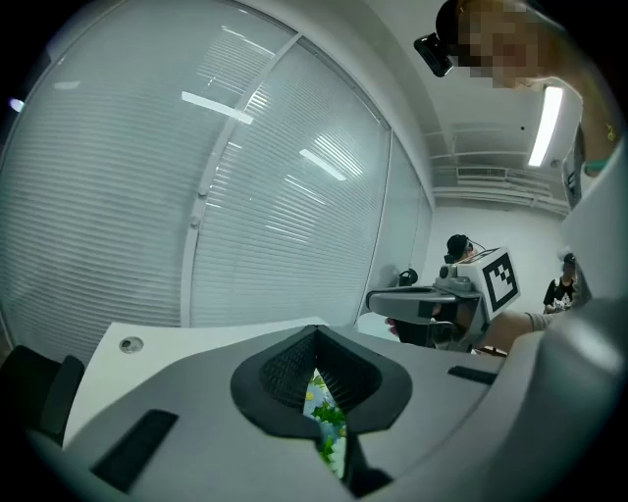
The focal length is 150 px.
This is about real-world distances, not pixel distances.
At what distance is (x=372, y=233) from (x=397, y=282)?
3.053ft

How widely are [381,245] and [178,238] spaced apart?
4.203 feet

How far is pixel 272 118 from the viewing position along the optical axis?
497mm

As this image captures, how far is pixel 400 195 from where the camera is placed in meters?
1.343

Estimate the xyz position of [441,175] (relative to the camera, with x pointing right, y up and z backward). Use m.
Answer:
(2.584, 1.583, -2.281)

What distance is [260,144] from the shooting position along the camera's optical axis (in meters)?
0.499

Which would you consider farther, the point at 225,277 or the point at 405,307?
the point at 225,277

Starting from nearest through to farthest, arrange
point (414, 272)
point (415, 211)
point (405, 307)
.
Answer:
point (405, 307) → point (414, 272) → point (415, 211)

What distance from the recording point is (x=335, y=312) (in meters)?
0.944

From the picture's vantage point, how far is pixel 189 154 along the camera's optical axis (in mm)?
350

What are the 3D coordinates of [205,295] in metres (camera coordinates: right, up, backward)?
(-0.410, -0.164, -0.473)

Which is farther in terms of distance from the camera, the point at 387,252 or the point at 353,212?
the point at 387,252

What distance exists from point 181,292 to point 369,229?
43.68 inches

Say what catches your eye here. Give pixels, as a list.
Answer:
- flower (327,417)

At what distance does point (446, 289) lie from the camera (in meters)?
0.152

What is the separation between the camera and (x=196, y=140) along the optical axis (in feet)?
1.151

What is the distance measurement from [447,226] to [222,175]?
11.697 ft

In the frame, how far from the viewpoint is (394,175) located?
1.214 meters
